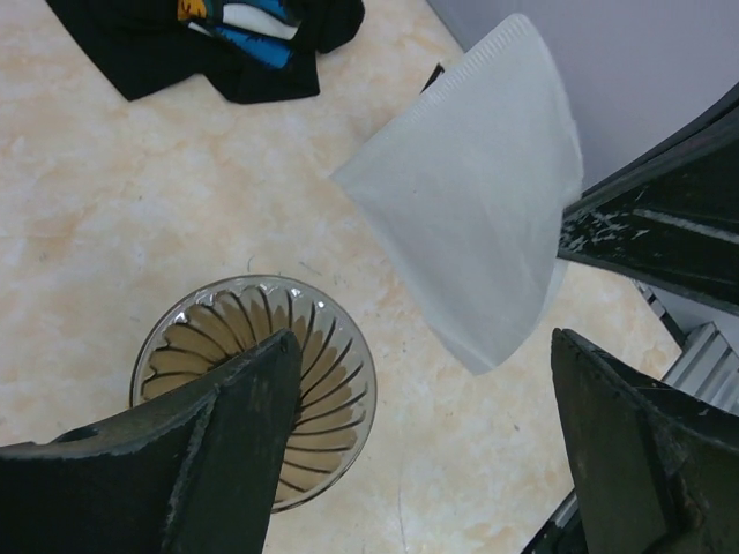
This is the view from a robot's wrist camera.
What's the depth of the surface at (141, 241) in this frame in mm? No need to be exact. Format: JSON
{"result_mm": 445}
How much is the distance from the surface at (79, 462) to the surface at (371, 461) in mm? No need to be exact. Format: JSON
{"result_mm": 407}
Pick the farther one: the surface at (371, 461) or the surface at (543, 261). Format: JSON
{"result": "surface at (371, 461)"}
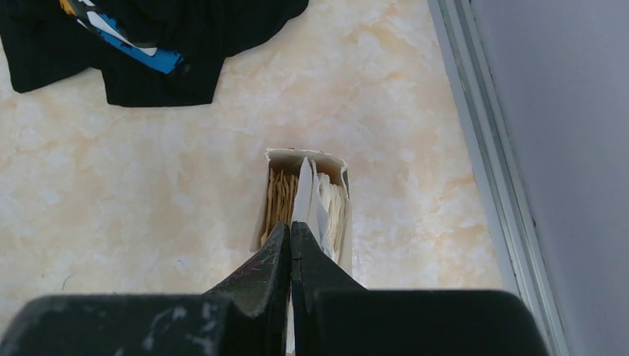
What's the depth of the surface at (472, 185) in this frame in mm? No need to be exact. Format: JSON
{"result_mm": 370}
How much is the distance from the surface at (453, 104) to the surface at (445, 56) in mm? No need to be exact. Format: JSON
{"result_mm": 54}
